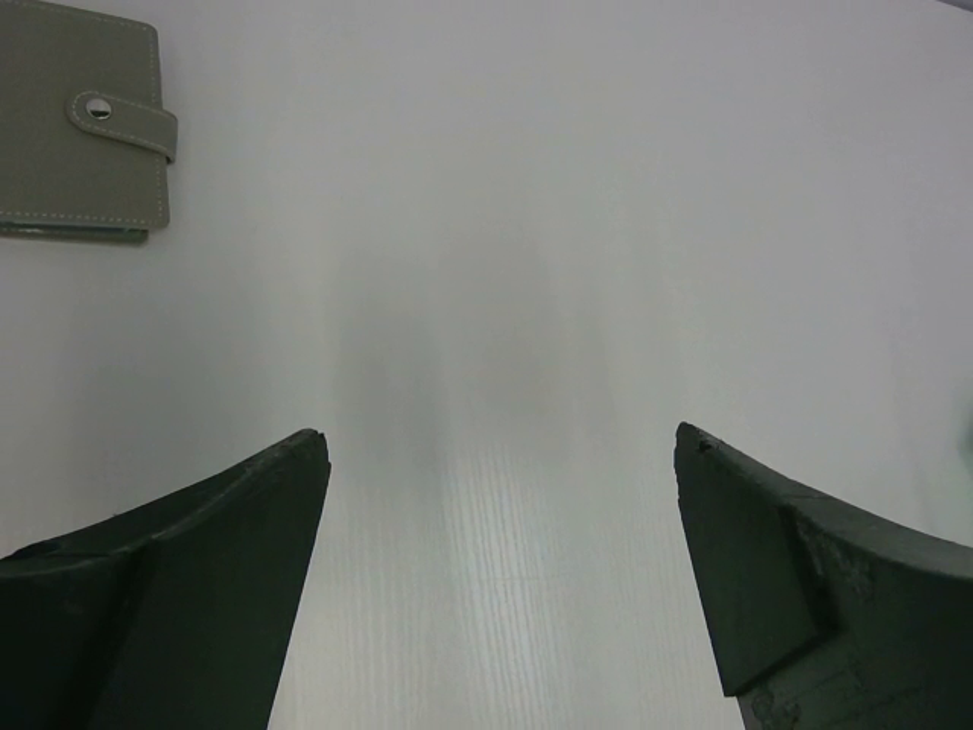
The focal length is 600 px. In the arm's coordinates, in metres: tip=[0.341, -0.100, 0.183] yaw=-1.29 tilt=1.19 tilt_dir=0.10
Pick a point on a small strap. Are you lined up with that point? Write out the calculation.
Small strap: pixel (123, 120)
Spot straight below the gripper: (369, 488)
Error right in the picture ≈ -0.127 m
Error up in the picture ≈ 0.158 m
Picture right, in the arm's axes = (cos(yaw), sin(yaw)) = (cos(-1.29), sin(-1.29)) = (0.277, -0.961)
Picture up, in the arm's axes = (-sin(yaw), cos(yaw)) = (0.961, 0.277)
Move = error right × picture right + error up × picture up = -0.127 × (0.277, -0.961) + 0.158 × (0.961, 0.277) = (0.117, 0.166) m
Target = tip + move = (0.341, -0.100) + (0.117, 0.166) = (0.458, 0.066) m
Distance to move = √(0.117² + 0.166²) = 0.203 m
Lined up (within 0.02 m)? 0.203 ≥ 0.02, so no
